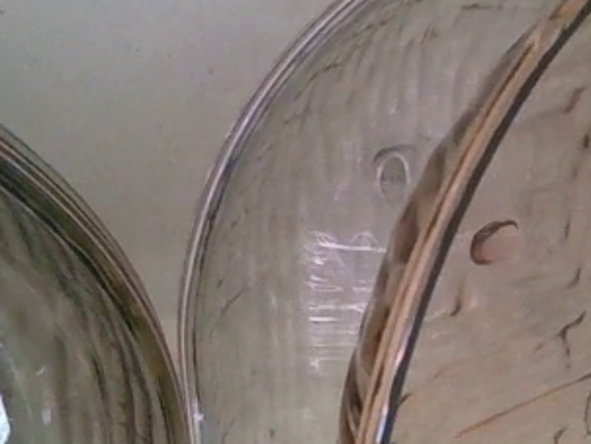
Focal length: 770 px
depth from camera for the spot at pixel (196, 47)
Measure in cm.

It's roughly 11.7 cm from the lens.

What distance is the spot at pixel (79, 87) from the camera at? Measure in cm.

Around 11.5 cm.

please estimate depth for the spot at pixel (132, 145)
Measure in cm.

Roughly 11.9 cm from the viewpoint.

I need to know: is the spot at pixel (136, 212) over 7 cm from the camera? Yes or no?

Yes.

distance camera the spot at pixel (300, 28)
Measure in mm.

About 120 mm.

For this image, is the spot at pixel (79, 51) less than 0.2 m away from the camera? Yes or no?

Yes.

